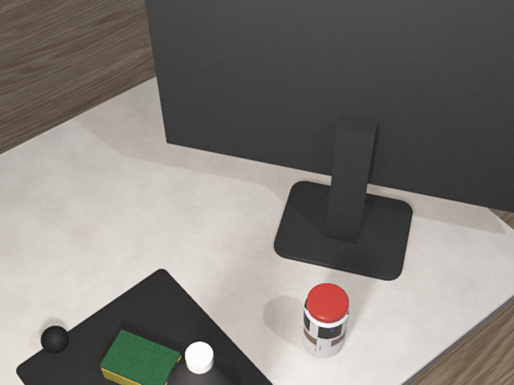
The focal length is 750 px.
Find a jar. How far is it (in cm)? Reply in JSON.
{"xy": [325, 320], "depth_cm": 106.5}
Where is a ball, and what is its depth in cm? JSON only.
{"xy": [55, 339], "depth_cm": 113.7}
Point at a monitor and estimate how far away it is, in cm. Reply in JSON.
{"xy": [346, 109], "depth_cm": 107.9}
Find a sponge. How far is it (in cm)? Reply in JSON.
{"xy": [138, 361], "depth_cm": 111.2}
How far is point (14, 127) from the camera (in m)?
2.325
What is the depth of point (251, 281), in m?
1.245
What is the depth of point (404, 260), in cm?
126.9
